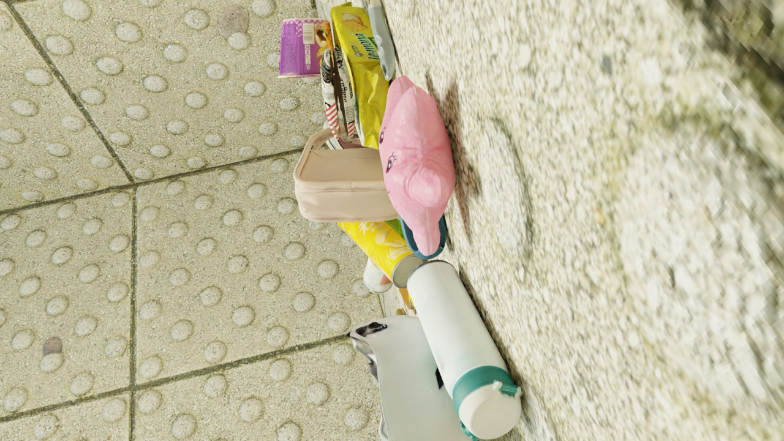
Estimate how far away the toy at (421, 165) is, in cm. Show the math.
Opposite edges: (401, 75), (434, 254)
Actual span across the view ≈ 19.2 cm
Span in pixels = √((434 − 401)² + (254 − 75)²) = 182 px
Focal length ≈ 560 px
Depth = focal length × actual span ÷ span in pixels = 560 × 19.2 ÷ 182 = 59.1 cm
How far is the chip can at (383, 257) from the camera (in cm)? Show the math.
Opposite edges: (345, 222), (406, 288)
Actual span across the view ≈ 16.3 cm
Span in pixels = √((406 − 345)² + (288 − 222)²) = 90 px
Depth = focal length × actual span ÷ span in pixels = 560 × 16.3 ÷ 90 = 101.4 cm
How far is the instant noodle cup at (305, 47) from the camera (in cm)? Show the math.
Opposite edges: (304, 18), (304, 77)
Actual span across the view ≈ 10.4 cm
Span in pixels = 77 − 18 = 59 px
Depth = focal length × actual span ÷ span in pixels = 560 × 10.4 ÷ 59 = 98.7 cm
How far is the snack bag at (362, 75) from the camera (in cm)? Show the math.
Opposite edges: (342, 4), (377, 148)
Actual span across the view ≈ 25.2 cm
Span in pixels = √((377 − 342)² + (148 − 4)²) = 148 px
Depth = focal length × actual span ÷ span in pixels = 560 × 25.2 ÷ 148 = 95.4 cm
